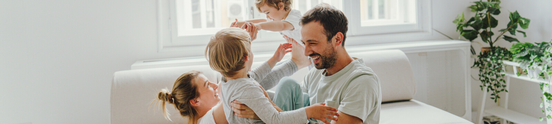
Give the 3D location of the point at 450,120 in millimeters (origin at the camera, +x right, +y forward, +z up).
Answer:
(946, 1884, -316)

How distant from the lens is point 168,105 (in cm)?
182

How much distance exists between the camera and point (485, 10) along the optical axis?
8.46 ft

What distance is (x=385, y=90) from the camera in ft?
7.03

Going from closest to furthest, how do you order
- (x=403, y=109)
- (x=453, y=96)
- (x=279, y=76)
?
(x=279, y=76) → (x=403, y=109) → (x=453, y=96)

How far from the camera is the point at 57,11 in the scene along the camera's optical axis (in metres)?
2.26

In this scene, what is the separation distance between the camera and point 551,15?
2.36 m

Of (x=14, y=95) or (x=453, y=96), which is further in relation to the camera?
(x=453, y=96)

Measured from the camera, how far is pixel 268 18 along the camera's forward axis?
1967 millimetres

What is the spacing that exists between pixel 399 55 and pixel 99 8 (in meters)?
2.02

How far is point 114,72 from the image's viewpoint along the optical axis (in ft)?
7.89

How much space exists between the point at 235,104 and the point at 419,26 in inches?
86.7

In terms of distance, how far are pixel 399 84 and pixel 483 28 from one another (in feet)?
3.35

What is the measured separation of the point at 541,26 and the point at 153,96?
8.69 feet

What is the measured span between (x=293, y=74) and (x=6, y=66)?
6.05 feet

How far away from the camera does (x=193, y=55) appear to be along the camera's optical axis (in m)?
2.53

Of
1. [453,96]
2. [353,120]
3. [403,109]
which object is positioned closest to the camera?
[353,120]

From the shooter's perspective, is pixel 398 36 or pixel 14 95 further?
pixel 398 36

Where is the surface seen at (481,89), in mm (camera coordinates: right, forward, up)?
(1732, 2926, -234)

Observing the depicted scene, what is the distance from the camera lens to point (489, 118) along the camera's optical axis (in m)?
2.79

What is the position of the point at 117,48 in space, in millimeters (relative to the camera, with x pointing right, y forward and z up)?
(-1094, 2393, 92)

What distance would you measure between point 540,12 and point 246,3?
2.10m

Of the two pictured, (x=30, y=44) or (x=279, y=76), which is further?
(x=30, y=44)
